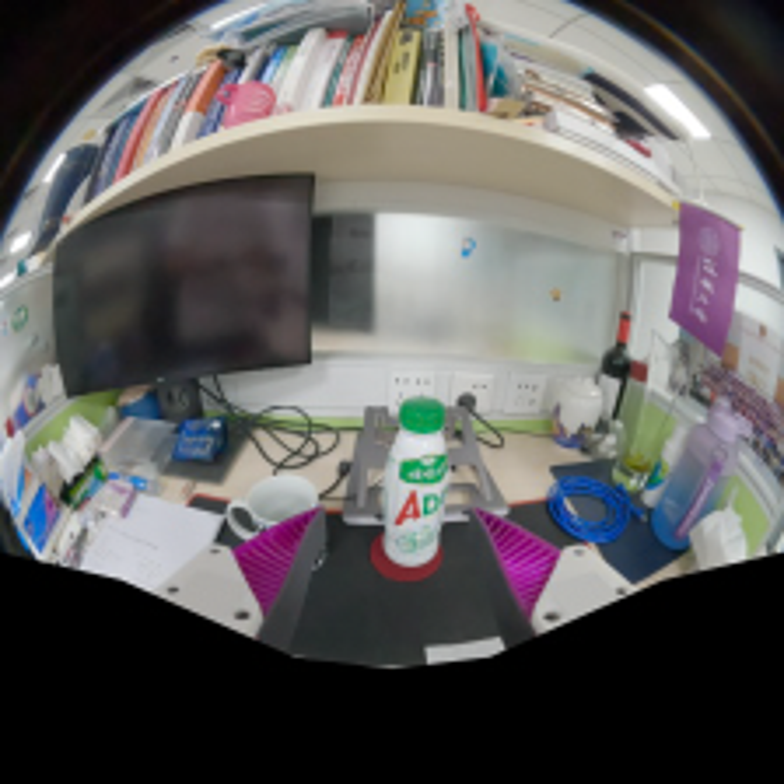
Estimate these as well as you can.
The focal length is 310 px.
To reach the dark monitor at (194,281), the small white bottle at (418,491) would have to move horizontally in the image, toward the left.
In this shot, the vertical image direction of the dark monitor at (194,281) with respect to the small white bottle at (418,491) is up.
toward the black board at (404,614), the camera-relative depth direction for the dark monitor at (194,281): closer
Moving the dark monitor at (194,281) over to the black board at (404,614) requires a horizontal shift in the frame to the right.
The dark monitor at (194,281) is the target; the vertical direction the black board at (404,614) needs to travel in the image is up.
